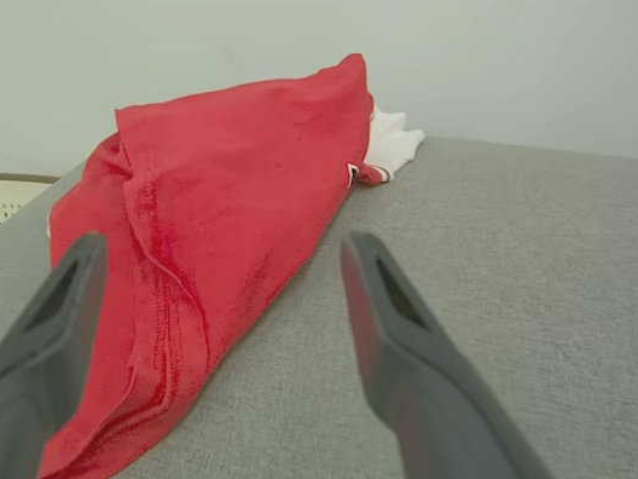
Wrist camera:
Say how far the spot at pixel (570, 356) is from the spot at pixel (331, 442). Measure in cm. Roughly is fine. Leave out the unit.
12

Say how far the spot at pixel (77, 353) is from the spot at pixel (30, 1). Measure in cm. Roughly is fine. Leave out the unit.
76

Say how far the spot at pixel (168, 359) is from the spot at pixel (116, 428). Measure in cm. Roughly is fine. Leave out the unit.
3

